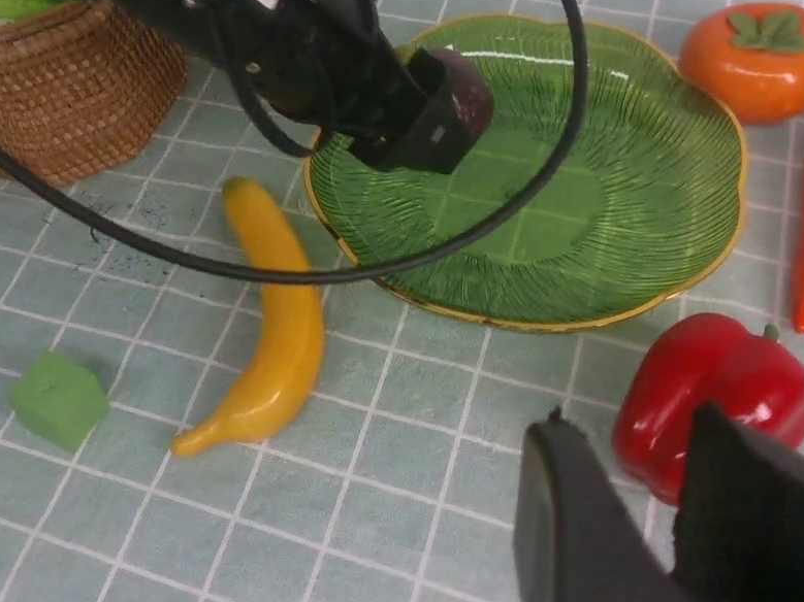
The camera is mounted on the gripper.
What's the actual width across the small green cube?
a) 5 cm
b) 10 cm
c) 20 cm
a) 5 cm

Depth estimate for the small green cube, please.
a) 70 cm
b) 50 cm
b) 50 cm

